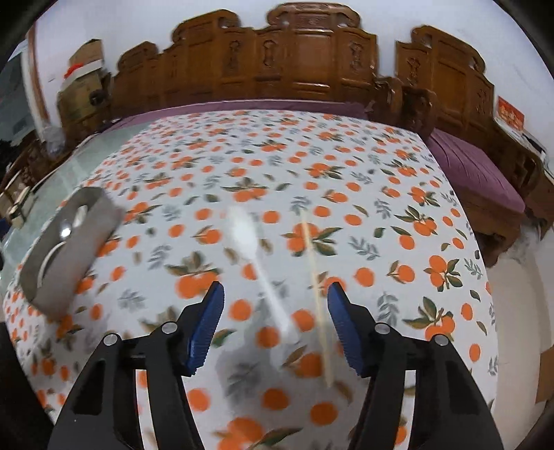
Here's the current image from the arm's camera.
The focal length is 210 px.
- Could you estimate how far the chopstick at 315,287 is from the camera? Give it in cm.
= 18.9
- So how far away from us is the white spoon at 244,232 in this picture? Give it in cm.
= 23.7
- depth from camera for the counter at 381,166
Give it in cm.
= 32.4
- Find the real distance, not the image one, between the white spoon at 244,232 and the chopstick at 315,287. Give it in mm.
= 100
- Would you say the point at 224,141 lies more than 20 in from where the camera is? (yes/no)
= no
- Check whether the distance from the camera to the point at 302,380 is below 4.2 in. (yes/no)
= no
